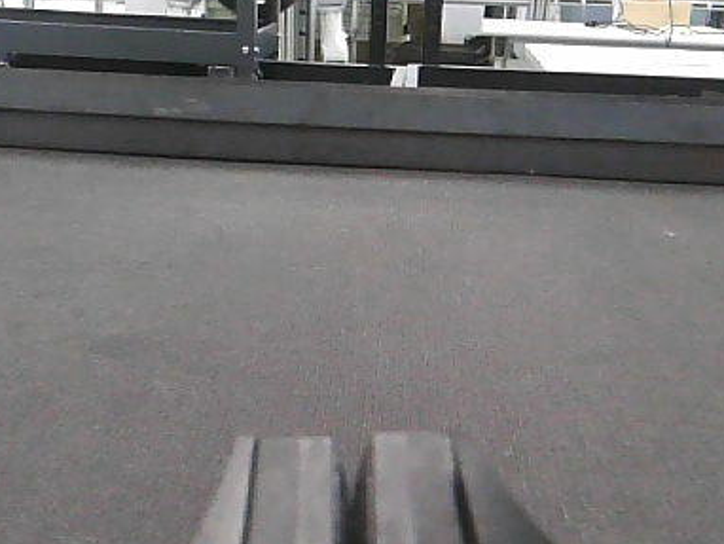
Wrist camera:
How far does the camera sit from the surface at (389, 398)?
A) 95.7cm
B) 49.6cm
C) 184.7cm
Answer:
B
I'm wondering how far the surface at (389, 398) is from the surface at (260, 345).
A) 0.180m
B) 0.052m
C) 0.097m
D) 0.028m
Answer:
C
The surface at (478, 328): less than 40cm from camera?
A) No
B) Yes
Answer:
A
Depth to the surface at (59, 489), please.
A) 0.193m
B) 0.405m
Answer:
B
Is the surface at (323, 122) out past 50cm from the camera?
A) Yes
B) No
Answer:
A
